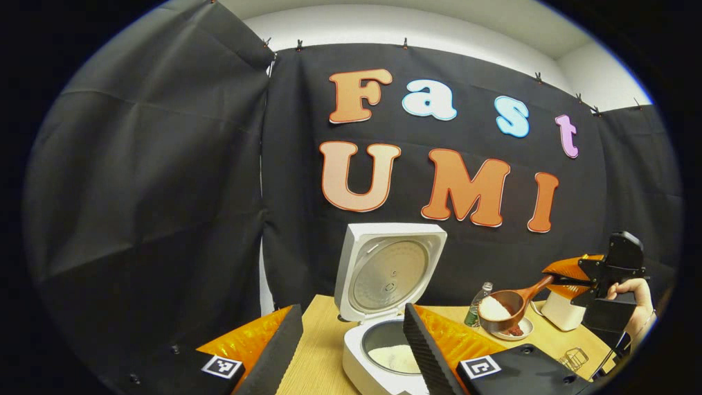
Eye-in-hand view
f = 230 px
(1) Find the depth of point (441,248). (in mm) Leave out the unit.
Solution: 442
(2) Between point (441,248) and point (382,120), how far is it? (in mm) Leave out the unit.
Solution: 646
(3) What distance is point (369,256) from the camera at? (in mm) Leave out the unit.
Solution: 365
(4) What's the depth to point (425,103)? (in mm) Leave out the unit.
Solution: 828
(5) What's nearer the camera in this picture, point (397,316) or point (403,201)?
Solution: point (397,316)
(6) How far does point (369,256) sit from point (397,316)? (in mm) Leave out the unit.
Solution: 225
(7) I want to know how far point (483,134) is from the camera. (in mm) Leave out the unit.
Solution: 786
